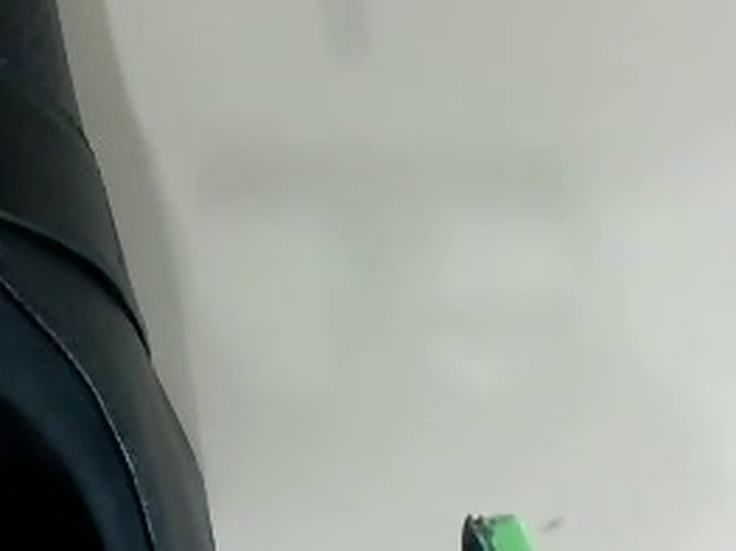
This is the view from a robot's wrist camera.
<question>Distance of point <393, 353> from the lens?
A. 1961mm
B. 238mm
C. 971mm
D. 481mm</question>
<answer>B</answer>
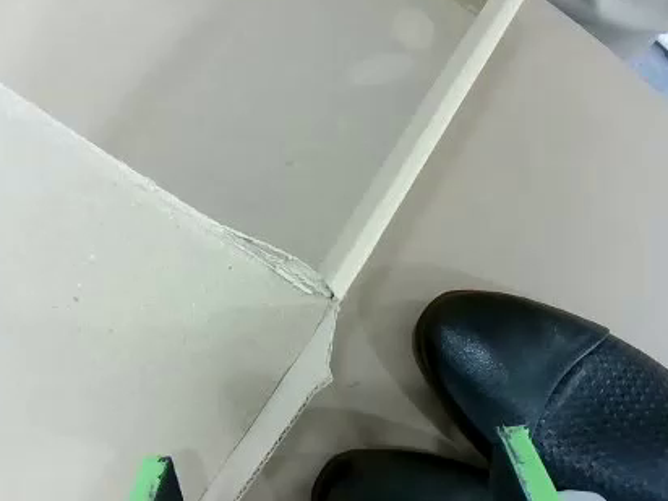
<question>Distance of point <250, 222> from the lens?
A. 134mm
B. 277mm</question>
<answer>B</answer>
